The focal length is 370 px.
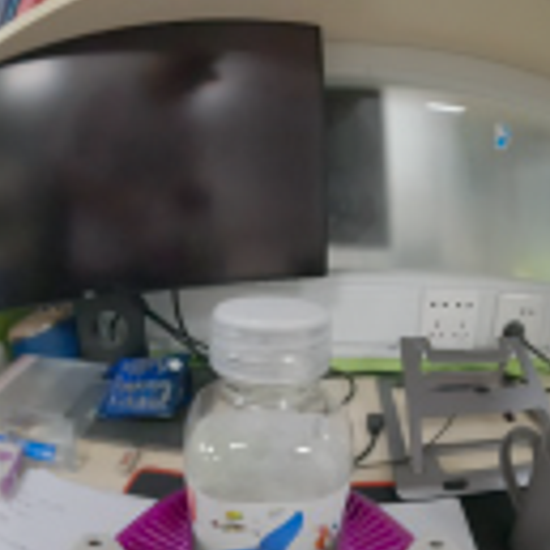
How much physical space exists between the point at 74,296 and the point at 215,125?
0.250 metres

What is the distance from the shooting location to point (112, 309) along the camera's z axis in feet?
1.505

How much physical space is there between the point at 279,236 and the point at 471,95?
1.143 ft

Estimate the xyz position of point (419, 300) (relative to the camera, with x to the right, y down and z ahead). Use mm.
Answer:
(193, 29, 470)

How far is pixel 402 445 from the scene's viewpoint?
0.334 meters

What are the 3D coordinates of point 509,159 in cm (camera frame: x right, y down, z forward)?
(33.5, -18.1, 43.9)

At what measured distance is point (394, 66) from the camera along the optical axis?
42.4cm

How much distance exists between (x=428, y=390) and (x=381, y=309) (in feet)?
0.476

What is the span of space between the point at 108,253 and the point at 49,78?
238 millimetres

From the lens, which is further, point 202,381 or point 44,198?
point 202,381

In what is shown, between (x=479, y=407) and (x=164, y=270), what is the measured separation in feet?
1.225

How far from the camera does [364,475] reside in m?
0.301

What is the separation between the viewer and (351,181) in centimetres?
48.1

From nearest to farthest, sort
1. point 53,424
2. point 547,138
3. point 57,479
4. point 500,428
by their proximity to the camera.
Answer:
point 57,479 < point 53,424 < point 500,428 < point 547,138

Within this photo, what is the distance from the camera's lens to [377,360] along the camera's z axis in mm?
495

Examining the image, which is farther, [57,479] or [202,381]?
[202,381]

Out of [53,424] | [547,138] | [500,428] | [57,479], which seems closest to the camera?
[57,479]

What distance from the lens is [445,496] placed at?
0.259 meters

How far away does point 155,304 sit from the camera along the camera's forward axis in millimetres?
519

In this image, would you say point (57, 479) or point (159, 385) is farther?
point (159, 385)

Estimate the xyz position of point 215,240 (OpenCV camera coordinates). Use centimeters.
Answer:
(-6.5, -3.9, 40.9)

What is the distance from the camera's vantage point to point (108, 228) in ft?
1.261

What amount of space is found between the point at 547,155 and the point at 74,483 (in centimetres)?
73.2
